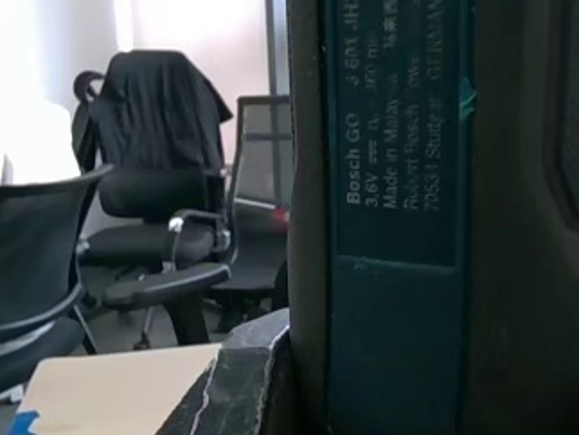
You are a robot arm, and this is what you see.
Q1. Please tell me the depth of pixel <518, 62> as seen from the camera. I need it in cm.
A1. 5.9 cm

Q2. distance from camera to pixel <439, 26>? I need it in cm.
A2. 6.0 cm

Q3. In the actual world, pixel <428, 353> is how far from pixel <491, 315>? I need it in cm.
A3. 0.7 cm

